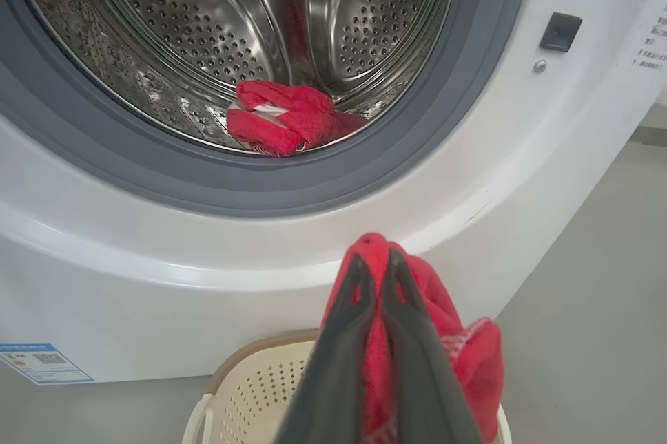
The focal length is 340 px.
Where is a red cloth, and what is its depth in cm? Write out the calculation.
Position in the image: (317, 124)
Edge pixels: (292, 153), (301, 86)
Span in pixels = √((301 - 292)² + (153 - 86)²) = 68 px
Real span ≈ 6.4 cm
Depth = focal length × real span / span in pixels = 340 × 6.4 / 68 = 32.0 cm
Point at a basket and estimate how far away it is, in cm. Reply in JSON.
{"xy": [240, 407], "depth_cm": 38.3}
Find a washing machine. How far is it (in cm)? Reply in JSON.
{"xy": [142, 241], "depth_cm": 27.6}
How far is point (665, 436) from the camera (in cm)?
50.2
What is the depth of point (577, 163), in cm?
27.1
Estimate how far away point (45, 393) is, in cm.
41.5
